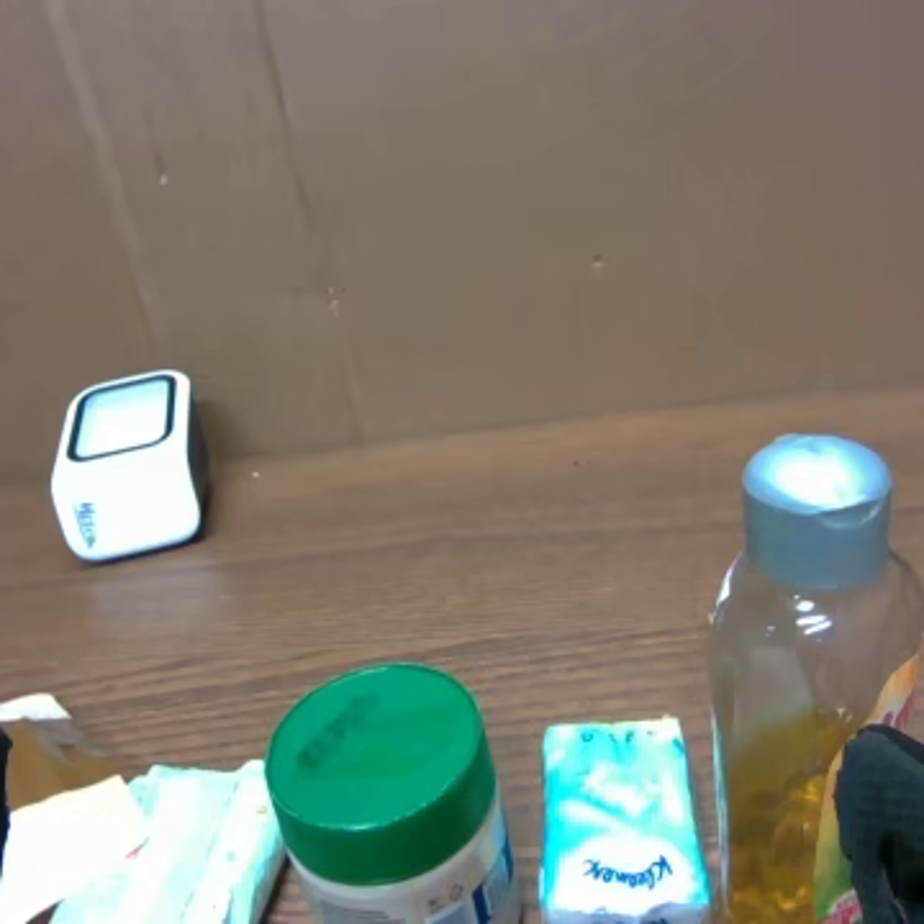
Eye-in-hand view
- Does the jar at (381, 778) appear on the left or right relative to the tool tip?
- left
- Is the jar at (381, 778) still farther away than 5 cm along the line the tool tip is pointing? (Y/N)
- Y
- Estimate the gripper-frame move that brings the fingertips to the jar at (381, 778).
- 1.7 cm to the left, 10.4 cm down and 9.9 cm forward
